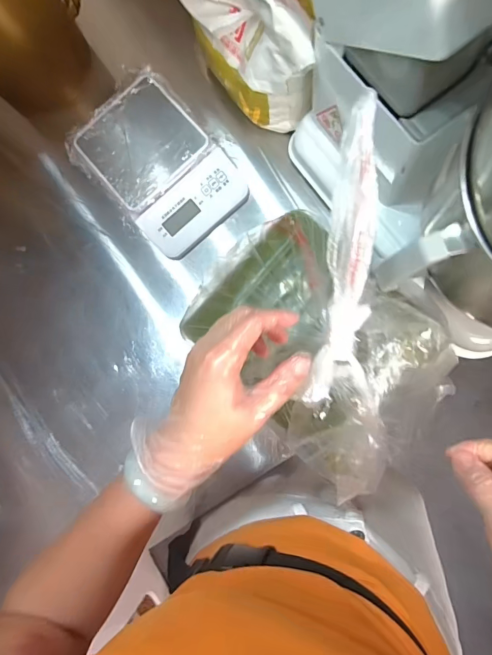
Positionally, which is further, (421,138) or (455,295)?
(455,295)

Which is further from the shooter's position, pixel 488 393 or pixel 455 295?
pixel 488 393

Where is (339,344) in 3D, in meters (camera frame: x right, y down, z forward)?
(0.074, 0.013, 0.303)

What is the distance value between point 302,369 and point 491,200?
17.4cm

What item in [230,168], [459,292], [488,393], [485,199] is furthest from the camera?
[488,393]

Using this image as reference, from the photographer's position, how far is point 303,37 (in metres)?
0.389

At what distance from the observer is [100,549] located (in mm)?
292

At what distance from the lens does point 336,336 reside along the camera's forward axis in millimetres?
303

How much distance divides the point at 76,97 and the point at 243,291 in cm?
49.2

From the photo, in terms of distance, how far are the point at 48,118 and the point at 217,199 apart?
0.371m

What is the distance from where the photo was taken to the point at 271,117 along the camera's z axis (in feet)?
1.774

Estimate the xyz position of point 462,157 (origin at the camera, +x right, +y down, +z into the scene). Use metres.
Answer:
(0.158, -0.124, 0.280)

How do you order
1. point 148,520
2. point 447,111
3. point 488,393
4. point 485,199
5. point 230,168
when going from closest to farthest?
point 485,199, point 148,520, point 447,111, point 230,168, point 488,393

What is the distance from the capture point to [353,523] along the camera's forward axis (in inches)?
16.36

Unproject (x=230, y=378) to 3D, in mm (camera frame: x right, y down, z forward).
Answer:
(-11, 35, 266)

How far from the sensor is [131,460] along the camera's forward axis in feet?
0.955

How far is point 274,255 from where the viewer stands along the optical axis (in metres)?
0.405

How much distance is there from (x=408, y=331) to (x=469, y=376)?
120.1 cm

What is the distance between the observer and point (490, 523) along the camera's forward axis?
0.260 metres

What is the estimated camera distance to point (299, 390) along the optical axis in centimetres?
29.9

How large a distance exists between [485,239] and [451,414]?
135.2 cm

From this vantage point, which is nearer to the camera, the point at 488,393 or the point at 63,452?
the point at 63,452

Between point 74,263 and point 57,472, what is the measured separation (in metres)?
0.314
